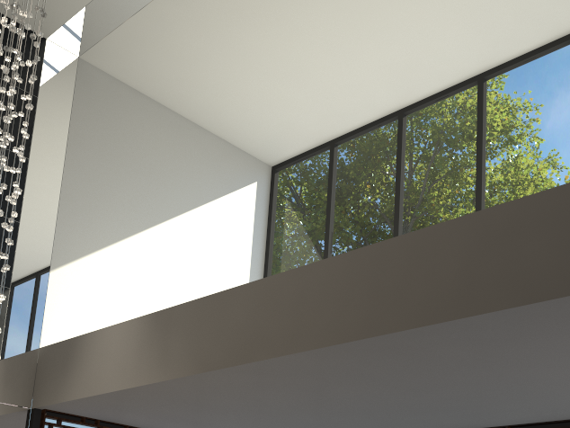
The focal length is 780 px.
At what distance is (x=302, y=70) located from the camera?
733cm

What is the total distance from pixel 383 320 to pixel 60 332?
3.62 metres

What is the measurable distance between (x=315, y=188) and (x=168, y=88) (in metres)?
1.68

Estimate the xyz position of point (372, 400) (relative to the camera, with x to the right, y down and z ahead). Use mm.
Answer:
(577, 1215, 5043)

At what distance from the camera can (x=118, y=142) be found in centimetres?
750

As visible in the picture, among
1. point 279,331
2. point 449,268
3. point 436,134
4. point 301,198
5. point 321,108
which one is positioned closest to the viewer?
point 449,268

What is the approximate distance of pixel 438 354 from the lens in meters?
3.96

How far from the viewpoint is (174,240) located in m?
7.62

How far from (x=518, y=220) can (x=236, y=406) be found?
9.36 ft

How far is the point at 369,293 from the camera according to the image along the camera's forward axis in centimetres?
390

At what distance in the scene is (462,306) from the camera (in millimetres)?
3453

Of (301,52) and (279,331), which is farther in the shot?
(301,52)

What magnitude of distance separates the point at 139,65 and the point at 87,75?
1.52 ft

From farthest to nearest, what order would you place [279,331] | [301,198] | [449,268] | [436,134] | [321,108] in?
[301,198] → [321,108] → [436,134] → [279,331] → [449,268]

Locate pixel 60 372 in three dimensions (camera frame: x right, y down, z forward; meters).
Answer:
(-1.71, 1.19, 5.95)

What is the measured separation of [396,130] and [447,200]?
1080mm

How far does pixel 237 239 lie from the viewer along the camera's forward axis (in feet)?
26.9

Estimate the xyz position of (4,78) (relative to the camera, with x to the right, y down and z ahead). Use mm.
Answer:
(-1610, -739, 4975)

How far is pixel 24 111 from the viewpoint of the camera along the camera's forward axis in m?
6.92

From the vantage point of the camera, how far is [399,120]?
7.65 metres

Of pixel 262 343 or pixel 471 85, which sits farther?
pixel 471 85

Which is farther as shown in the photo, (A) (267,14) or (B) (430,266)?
(A) (267,14)

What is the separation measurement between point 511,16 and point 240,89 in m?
2.50
